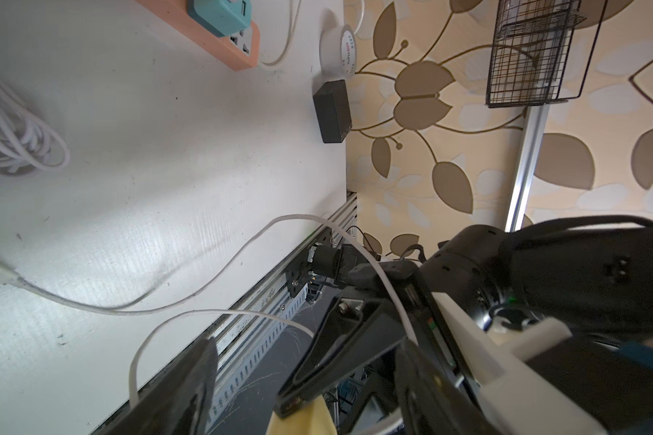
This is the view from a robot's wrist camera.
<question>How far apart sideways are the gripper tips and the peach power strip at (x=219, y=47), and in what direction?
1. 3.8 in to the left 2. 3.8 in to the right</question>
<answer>1</answer>
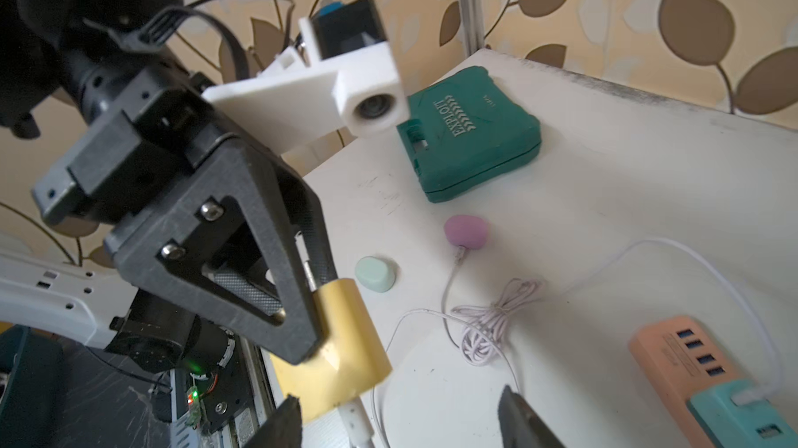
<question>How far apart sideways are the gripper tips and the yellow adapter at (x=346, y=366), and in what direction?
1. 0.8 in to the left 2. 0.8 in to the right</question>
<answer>1</answer>
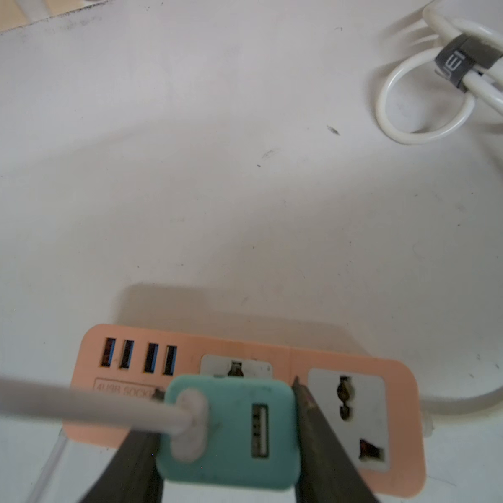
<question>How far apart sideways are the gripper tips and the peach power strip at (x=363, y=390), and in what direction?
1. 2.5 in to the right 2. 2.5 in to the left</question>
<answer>1</answer>
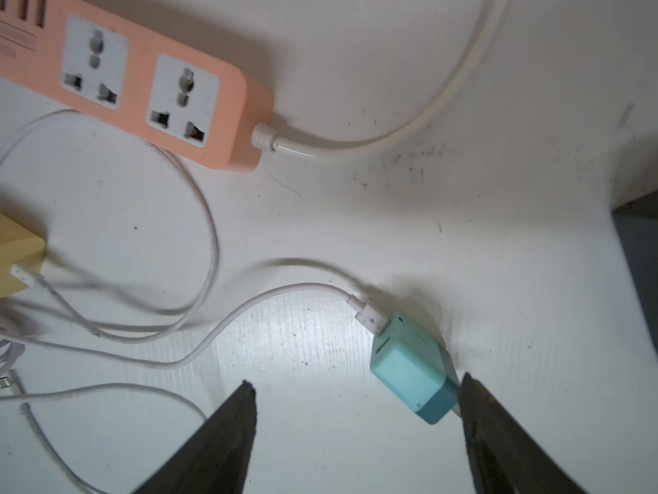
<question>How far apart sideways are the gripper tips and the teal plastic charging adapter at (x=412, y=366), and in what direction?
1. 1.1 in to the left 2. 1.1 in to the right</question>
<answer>2</answer>
